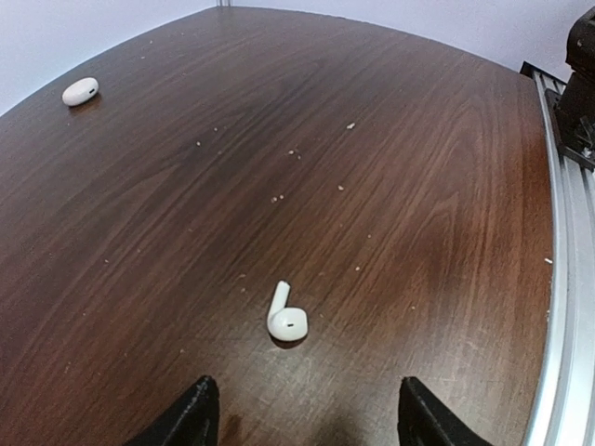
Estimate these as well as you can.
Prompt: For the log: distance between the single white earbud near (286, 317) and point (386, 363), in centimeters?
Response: I'd say 5.1 centimeters.

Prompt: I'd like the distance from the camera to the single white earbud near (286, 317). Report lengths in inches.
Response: 5.4 inches from the camera.

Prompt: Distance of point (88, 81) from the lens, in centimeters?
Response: It's 29.7 centimeters away.

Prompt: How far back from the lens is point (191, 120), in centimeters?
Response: I'd estimate 25.5 centimeters.

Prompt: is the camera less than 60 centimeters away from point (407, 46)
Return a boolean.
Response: true

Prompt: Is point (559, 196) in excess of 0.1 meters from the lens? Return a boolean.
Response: true

